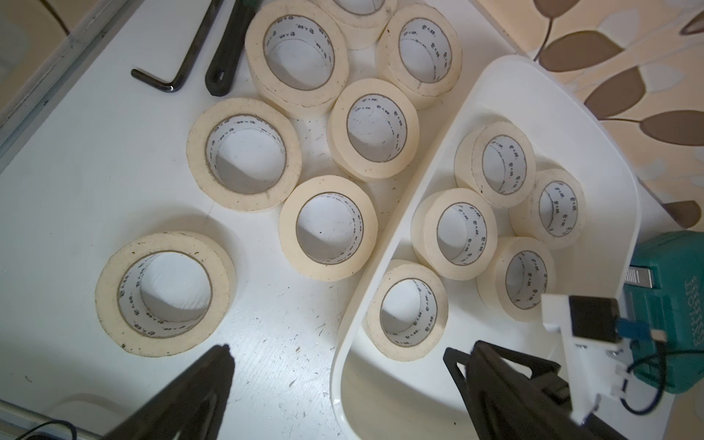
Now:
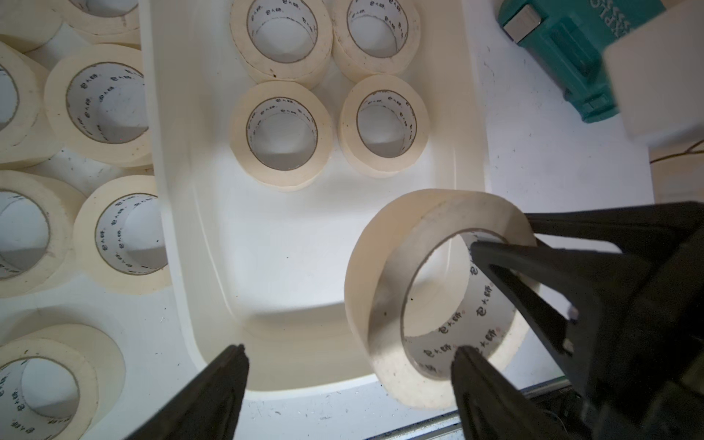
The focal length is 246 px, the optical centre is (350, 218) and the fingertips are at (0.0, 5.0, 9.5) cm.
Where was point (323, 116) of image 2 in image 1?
[493, 243]
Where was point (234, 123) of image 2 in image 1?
[438, 202]
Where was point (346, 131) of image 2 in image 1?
[500, 263]
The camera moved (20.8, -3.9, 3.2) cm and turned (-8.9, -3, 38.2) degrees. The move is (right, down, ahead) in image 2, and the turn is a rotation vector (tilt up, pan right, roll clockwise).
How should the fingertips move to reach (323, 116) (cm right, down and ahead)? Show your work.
In image 1: (493, 243)
Lens distortion: small
Corrected for the turn = (493, 243) rotated by (8.9, 3, -38.2) degrees = (485, 104)
Shift in x = 485 - 323 = 162 px
Pixels from centre = 485 - 350 = 135 px
Depth = (focal length · move right - pixels from centre · move ahead) / shift = (246 · 20.8 - 135 · 3.2) / 162 = (5116.8 - 432) / 162 = 4684.8 / 162 = 28.9 cm
Right of the camera ≈ -3.2 cm
Down from the camera ≈ -11.2 cm
From the fingertips = (right, down, depth) - fingertips = (-3.2, -11.2, 28.9) - (0.0, 5.0, 9.5) = (-3.2, -16.2, 19.4) cm
Would the fingertips close on that exact spot? no
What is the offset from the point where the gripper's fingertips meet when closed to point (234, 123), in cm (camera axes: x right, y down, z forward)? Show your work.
In image 1: (438, 202)
Lens distortion: small
Corrected for the turn = (438, 202) rotated by (8.9, 3, -38.2) degrees = (412, 106)
Shift in x = 412 - 234 = 178 px
Pixels from centre = 412 - 350 = 62 px
Depth = (focal length · move right - pixels from centre · move ahead) / shift = (246 · 20.8 - 62 · 3.2) / 178 = (5116.8 - 198.4) / 178 = 4918.4 / 178 = 27.6 cm
Right of the camera ≈ -13.0 cm
Down from the camera ≈ -10.1 cm
From the fingertips = (right, down, depth) - fingertips = (-13.0, -10.1, 27.6) - (0.0, 5.0, 9.5) = (-13.0, -15.1, 18.1) cm
Would the fingertips close on that exact spot? no
